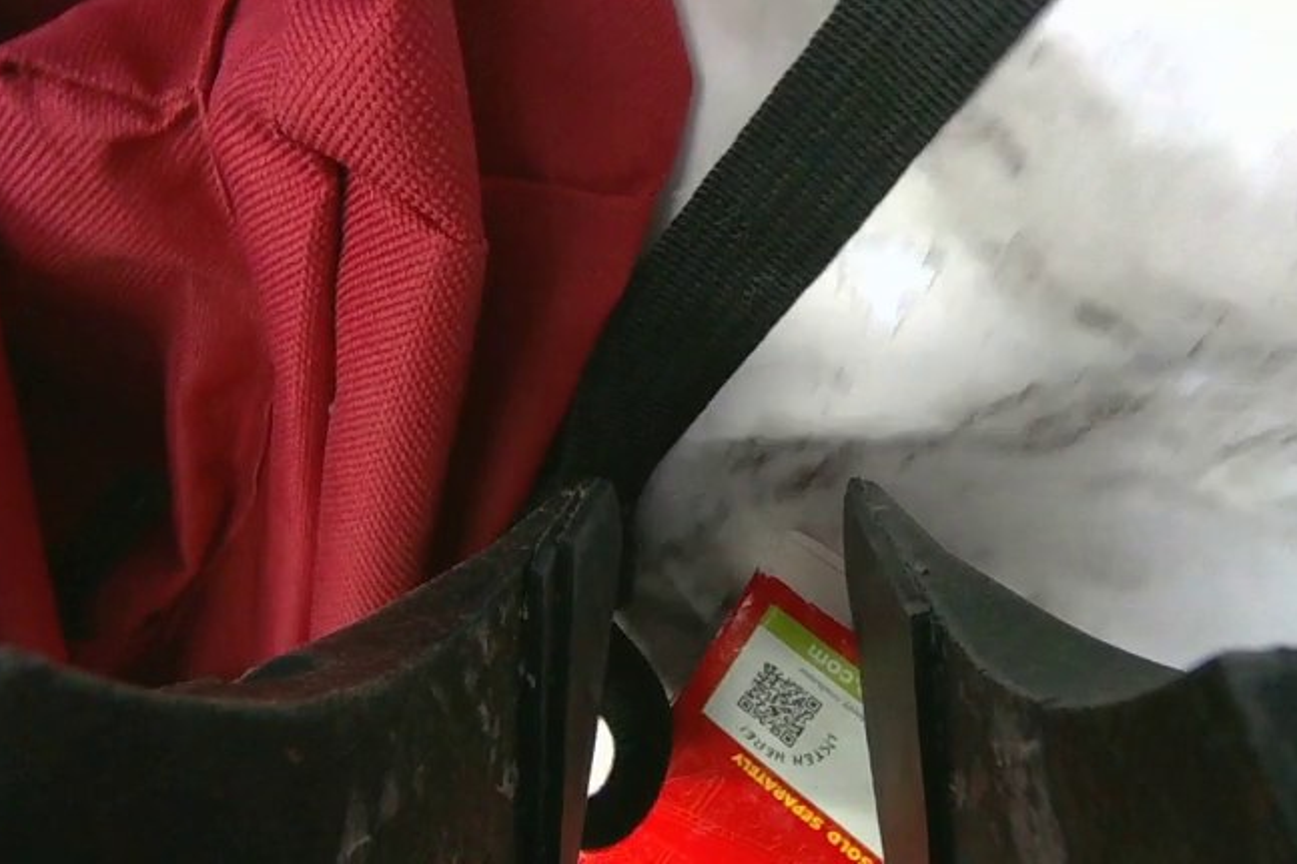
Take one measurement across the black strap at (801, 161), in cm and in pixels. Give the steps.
Actual size ≈ 2.5 cm
Opposite edges: (752, 120), (867, 216)
Apparent size = √((867 − 752)² + (216 − 120)²) = 150 px
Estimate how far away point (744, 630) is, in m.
0.157
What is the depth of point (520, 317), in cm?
14.6
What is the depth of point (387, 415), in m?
0.125
